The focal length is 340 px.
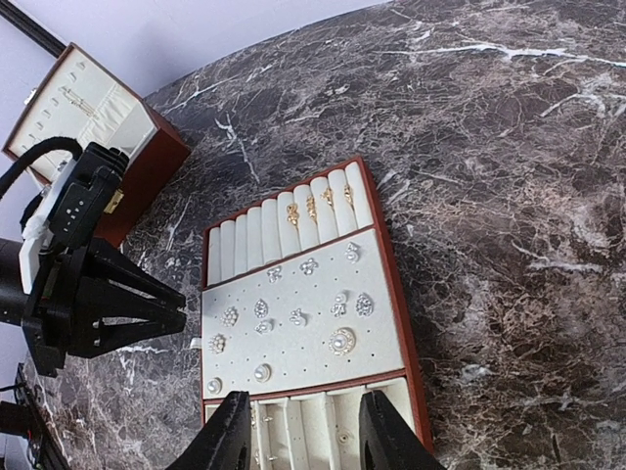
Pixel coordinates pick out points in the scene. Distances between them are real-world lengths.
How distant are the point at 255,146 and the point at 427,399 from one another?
0.951 ft

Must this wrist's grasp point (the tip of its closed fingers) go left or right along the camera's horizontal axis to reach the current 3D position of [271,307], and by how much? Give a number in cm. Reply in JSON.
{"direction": "left", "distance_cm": 2.2}

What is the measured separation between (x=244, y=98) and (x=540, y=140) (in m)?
0.350

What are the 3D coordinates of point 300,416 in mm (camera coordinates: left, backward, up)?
(2, -189, -112)

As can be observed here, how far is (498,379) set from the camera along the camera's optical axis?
0.151m

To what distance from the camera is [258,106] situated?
384 mm

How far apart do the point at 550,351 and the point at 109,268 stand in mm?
271

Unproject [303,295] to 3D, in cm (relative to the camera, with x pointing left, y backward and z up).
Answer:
(0.0, -21.4, -3.8)

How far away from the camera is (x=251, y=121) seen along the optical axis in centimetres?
37.7

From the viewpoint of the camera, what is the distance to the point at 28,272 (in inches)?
5.54

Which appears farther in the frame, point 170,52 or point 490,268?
point 170,52

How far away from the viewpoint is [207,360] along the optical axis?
23.1 centimetres

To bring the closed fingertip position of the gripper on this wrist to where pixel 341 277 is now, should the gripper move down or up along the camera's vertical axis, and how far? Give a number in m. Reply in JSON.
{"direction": "up", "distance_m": 0.026}

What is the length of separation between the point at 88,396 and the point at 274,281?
0.335 meters

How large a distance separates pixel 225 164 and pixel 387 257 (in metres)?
0.237

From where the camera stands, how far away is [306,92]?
345 mm

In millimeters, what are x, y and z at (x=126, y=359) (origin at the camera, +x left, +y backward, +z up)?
(200, -324, -139)

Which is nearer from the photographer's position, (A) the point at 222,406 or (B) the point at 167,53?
(A) the point at 222,406

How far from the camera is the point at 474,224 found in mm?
195

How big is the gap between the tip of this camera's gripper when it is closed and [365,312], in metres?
0.099

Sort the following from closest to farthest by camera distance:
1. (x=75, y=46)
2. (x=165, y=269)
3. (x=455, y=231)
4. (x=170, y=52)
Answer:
(x=455, y=231) < (x=165, y=269) < (x=75, y=46) < (x=170, y=52)

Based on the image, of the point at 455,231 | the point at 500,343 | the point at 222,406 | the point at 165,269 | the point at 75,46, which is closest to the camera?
the point at 222,406

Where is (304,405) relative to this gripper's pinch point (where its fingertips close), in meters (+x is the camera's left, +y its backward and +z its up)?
(0.000, -0.097, -0.053)

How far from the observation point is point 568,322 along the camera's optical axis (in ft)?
0.463

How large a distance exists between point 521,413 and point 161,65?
2.565ft

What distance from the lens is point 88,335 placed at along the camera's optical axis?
178 mm

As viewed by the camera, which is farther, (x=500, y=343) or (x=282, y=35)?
(x=282, y=35)
